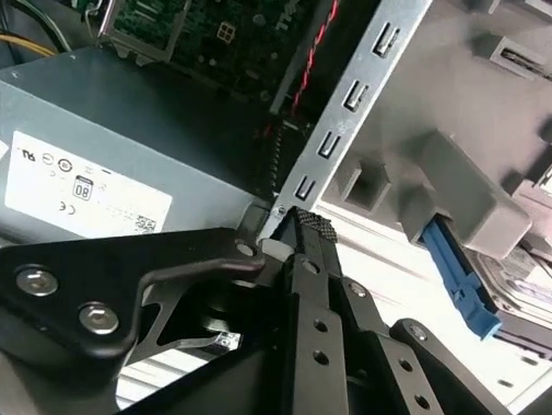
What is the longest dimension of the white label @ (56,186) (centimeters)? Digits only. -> 7.7
